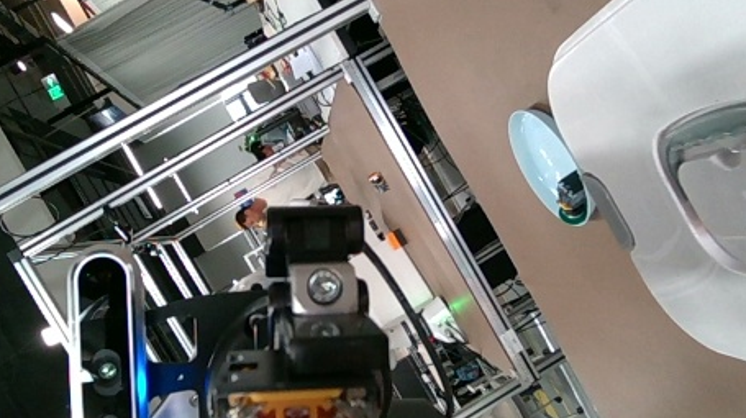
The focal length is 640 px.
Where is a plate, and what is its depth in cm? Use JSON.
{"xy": [546, 163], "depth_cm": 88.7}
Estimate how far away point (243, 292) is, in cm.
29.6
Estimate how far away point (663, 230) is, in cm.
40.8
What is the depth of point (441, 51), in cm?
110.8
